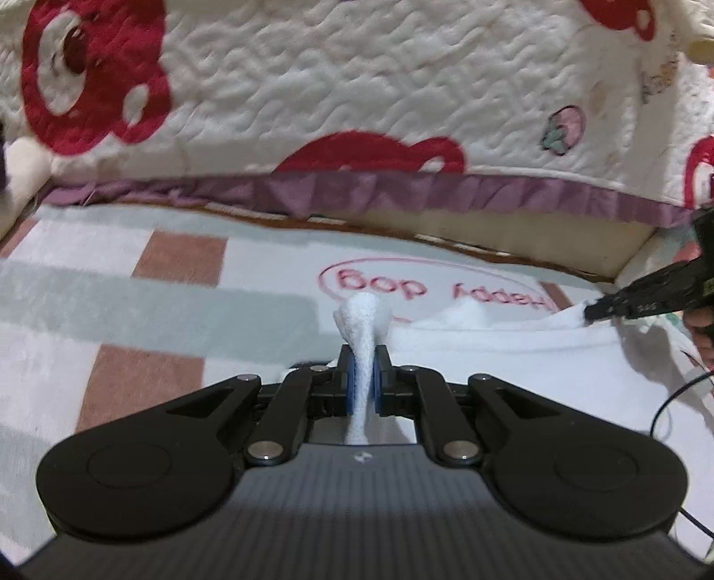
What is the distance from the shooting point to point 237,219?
0.300m

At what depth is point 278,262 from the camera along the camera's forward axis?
0.881ft

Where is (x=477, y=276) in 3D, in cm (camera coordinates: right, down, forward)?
(12.8, 0.0, 34.9)

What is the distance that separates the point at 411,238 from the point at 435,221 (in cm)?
3.4

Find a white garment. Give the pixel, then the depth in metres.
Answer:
(513, 370), 0.207 metres

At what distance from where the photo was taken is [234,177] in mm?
298

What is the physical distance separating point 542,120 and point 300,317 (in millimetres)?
331

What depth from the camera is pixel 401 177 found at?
0.328 meters

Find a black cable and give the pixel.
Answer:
(659, 413)

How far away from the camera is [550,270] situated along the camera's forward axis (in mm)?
442

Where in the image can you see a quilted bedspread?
(357, 89)

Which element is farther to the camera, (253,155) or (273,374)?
(253,155)

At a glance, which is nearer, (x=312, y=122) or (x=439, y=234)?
(x=312, y=122)

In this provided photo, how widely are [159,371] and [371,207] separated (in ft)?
0.842

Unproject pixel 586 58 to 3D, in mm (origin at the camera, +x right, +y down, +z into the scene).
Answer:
(267, -258, 261)

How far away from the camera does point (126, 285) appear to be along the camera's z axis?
0.635 feet

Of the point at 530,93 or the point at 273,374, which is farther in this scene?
the point at 530,93

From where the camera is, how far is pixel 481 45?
252 millimetres

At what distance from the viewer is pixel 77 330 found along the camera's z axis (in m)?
0.150

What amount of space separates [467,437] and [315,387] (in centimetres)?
5.1
